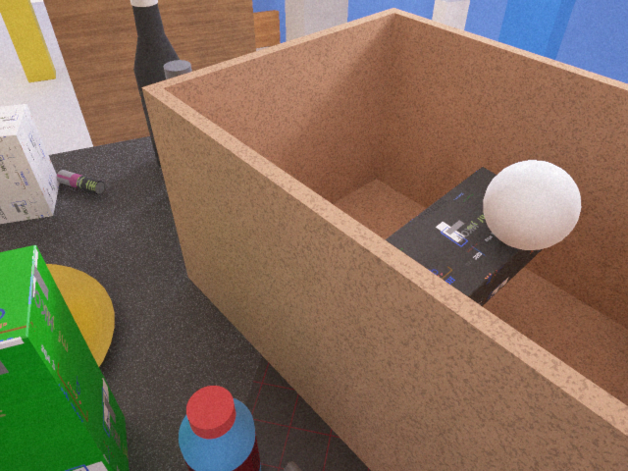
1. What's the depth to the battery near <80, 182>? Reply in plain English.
About 642 millimetres from the camera.
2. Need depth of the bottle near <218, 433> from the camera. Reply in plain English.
Depth: 308 millimetres.
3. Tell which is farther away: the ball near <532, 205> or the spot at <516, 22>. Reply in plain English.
The spot at <516, 22> is the farther one.
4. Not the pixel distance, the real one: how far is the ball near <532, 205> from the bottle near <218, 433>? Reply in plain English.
About 256 millimetres, straight-line.
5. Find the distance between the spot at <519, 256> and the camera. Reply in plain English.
Looks like 396 millimetres.
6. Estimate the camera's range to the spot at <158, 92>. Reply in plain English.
About 384 millimetres.
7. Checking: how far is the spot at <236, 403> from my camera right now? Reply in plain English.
338 millimetres from the camera.
